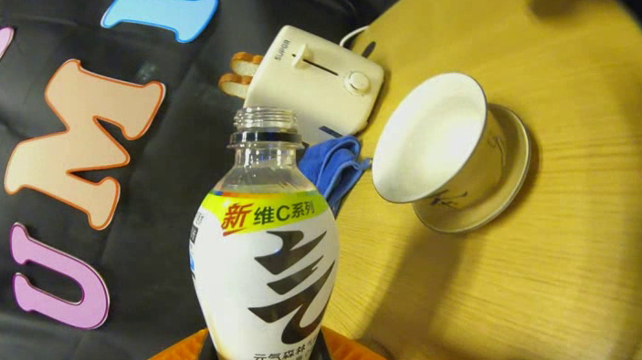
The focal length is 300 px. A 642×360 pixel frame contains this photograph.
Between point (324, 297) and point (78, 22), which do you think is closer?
point (324, 297)

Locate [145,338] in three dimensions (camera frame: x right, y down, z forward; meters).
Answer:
(-0.401, 0.425, 0.501)

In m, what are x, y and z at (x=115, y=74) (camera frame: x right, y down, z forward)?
(-0.454, -0.301, 0.516)

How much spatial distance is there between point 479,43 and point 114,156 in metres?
0.665

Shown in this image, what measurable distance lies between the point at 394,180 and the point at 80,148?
642mm

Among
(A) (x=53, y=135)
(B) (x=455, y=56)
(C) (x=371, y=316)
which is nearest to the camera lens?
(C) (x=371, y=316)

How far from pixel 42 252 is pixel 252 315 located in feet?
2.340

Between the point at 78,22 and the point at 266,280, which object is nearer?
the point at 266,280

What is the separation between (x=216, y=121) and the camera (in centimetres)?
61.4

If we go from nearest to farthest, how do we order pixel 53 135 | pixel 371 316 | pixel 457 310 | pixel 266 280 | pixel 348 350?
pixel 266 280 → pixel 348 350 → pixel 457 310 → pixel 371 316 → pixel 53 135

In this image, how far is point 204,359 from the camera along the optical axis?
0.288ft

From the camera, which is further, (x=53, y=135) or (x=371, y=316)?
(x=53, y=135)

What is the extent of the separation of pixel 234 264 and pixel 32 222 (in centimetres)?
71.8

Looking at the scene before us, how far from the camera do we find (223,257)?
8.0cm

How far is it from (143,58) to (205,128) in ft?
0.829

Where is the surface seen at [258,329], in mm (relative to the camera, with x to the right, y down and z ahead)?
(-19, 56, 83)

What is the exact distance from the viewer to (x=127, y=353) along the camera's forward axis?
1.556 feet

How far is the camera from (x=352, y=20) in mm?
682

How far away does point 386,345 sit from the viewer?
162mm

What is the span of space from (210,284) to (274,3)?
717mm

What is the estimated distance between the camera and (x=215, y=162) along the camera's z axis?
61.2cm

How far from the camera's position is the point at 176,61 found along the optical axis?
1.832 feet

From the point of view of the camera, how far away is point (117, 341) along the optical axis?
0.472 metres
